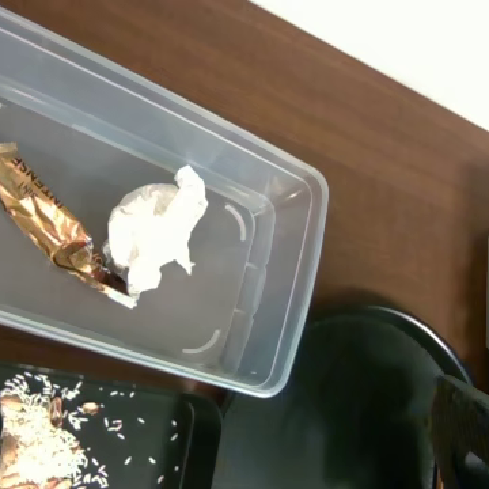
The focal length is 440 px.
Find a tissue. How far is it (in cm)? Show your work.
Location: (156, 215)
Endpoints: (109, 256), (204, 211)
Apparent span = sqrt((204 - 109)^2 + (256 - 211)^2) = 105 px
True span: about 8.9 cm
Distance = focal length * true span / apparent span = 440 * 8.9 / 105 = 37.3 cm
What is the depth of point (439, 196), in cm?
57.1
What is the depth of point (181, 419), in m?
0.387
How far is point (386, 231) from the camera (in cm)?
52.4
